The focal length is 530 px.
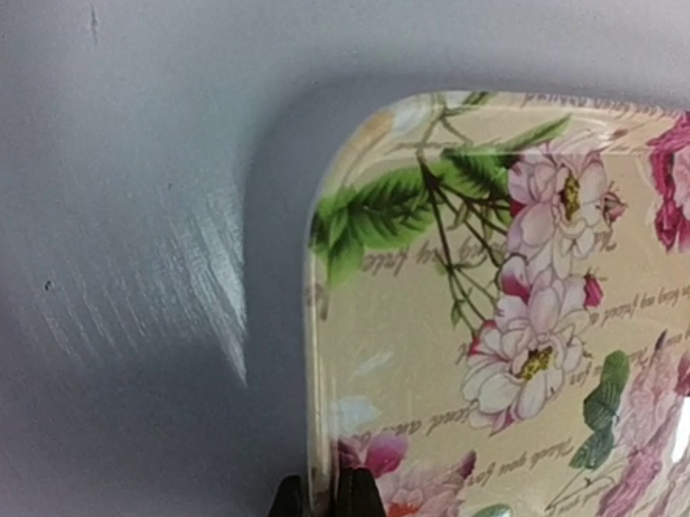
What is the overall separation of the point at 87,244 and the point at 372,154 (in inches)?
1.99

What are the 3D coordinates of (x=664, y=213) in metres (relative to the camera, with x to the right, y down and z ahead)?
(0.092, -0.012, 0.134)

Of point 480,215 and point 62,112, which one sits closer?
point 62,112

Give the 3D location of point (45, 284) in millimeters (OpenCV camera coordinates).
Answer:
(-47, 5, 75)

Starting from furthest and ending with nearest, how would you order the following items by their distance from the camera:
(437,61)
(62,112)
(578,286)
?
1. (578,286)
2. (437,61)
3. (62,112)

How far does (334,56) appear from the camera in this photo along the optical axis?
88 mm

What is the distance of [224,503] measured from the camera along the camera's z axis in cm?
9.4

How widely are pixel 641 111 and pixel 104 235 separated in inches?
4.78

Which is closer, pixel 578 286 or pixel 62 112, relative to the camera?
pixel 62 112

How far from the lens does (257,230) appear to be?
88mm

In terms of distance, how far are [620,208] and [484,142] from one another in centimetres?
5.0

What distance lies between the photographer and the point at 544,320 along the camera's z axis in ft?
0.386

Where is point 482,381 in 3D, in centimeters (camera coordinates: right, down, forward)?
(3.0, 2.7, 11.2)

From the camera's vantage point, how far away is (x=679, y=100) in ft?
0.441

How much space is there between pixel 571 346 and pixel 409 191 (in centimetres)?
6.3

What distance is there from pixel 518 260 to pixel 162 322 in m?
0.074

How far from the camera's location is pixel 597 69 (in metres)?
0.116

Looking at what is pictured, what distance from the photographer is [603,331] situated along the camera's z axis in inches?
5.06

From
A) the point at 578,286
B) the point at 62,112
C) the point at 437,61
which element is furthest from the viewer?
the point at 578,286

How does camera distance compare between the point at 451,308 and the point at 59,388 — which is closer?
the point at 59,388

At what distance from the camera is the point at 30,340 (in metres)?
0.075

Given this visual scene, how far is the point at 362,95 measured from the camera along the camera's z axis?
91mm

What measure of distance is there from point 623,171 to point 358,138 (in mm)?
77
